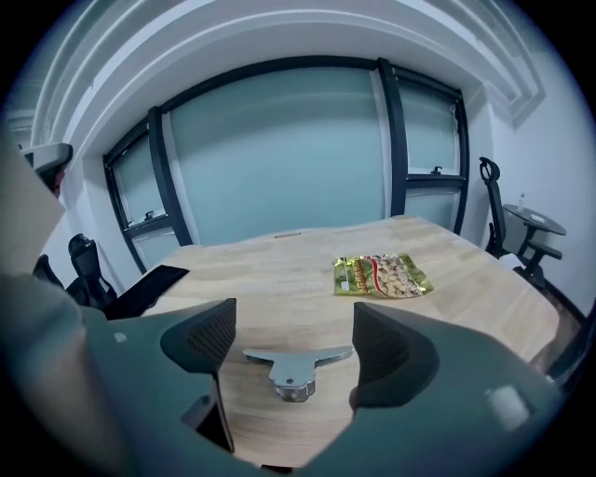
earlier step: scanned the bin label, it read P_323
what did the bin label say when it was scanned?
P_323
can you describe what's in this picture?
a gripper reaches over a wooden table in a white room with big frosted windows and black office chairs around.
Quick one: the surface at x=264, y=226 nearer the lens than the snack packet located at x=380, y=275?
no
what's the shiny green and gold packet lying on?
the light wooden table
nearer the camera? the surface at x=306, y=335 or the surface at x=386, y=133
surface at x=306, y=335
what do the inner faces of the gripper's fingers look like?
they're dark with a fine ridged or bumpy texture.
